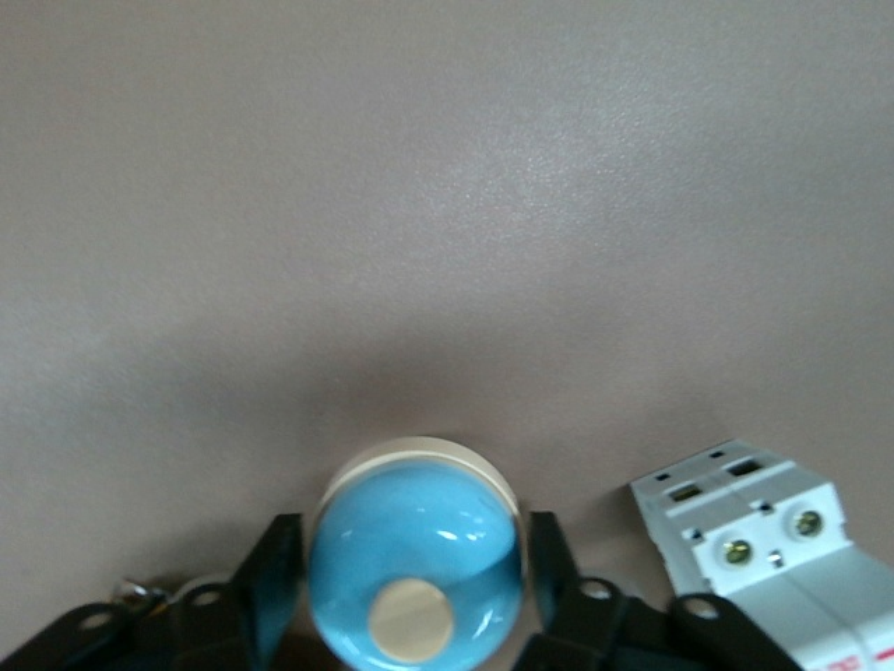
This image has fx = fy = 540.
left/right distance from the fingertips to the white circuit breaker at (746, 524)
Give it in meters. right by 0.080 meters
